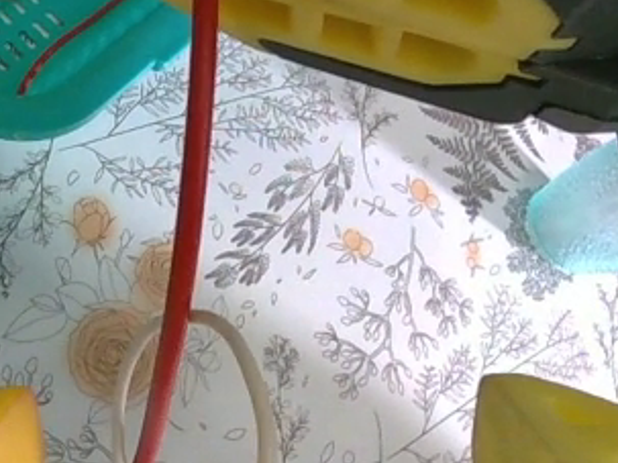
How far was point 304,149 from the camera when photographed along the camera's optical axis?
0.407m

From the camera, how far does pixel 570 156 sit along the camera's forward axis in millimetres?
520

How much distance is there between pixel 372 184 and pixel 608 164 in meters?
0.122

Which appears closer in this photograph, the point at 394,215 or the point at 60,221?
the point at 60,221

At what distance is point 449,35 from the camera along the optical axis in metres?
0.092

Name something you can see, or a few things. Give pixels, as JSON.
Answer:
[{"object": "red cable", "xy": [182, 274]}]

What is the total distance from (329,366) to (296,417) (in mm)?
29

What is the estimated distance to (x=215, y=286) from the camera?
1.174 feet

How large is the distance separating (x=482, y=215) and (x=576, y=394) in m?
0.379

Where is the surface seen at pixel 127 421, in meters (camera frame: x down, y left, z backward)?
(0.074, 0.072, -0.319)

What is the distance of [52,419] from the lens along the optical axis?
304 millimetres

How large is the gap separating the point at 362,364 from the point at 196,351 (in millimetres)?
85

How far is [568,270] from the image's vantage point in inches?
18.88

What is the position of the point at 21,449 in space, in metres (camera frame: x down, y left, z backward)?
(0.024, 0.032, -0.089)

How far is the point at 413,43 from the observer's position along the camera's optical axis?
4.03 inches

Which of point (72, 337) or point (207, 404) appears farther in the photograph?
point (207, 404)

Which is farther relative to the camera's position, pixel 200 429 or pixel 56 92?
pixel 200 429

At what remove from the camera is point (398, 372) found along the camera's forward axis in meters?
0.397
